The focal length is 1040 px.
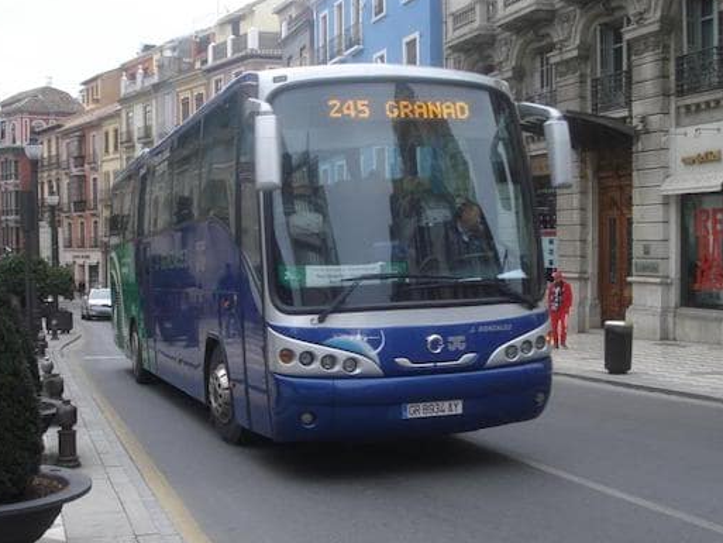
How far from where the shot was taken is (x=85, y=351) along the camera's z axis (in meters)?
24.7

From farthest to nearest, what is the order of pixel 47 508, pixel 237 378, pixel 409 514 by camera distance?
1. pixel 237 378
2. pixel 409 514
3. pixel 47 508

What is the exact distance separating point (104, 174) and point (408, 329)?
74866 mm

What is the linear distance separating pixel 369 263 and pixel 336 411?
1.14 metres

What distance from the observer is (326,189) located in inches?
312

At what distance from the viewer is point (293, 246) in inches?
310

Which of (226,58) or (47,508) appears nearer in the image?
(47,508)

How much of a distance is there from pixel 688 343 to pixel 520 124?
13.9 meters

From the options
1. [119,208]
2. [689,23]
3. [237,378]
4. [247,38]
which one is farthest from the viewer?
[247,38]

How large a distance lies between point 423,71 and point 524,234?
156cm

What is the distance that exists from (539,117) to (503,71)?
2027 centimetres

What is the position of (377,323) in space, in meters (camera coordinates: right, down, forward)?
(0.12, 0.39, 7.77)

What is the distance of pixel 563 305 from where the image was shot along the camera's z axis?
70.2ft

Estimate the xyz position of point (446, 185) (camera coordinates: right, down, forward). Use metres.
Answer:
(0.66, -0.67, 8.15)

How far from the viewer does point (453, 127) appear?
833cm

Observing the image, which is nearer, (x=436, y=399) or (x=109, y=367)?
(x=436, y=399)

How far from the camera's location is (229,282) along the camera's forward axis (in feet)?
30.2

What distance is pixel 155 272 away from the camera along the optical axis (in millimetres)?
13669

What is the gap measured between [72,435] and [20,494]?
10.9 ft

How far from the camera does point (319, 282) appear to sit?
25.6 ft

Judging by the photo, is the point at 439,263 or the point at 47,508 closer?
the point at 47,508

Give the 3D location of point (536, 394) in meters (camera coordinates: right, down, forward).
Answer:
(1.41, 0.99, 8.44)

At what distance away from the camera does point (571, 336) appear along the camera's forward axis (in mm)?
24429
